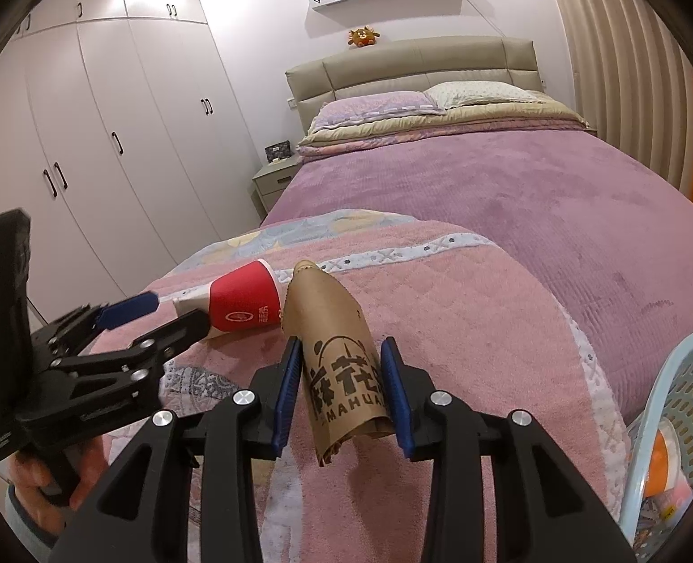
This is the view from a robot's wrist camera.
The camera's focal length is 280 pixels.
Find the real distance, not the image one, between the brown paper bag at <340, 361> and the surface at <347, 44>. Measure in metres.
~2.230 meters

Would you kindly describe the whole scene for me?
This is a bedroom with a large bed at the back, tall white wardrobes on the left and a beige curtain on the right. In the foreground, a black gripper with blue-edged jaws is at a printed brown paper bag above a pink quilted cover, with a red and white cup lying on its side nearby. Part of a hand shows at the lower left, and a light blue basket holding a few items is at the lower right.

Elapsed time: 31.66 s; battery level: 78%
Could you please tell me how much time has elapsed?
31.66 s

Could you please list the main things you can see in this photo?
I can see a bed with pillows, a pink quilt, a brown paper bag, a red and white cup, white wardrobes, a nightstand, a curtain, a light blue basket and black gripper parts.

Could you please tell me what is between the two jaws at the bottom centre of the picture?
A brown paper bag with dark printing

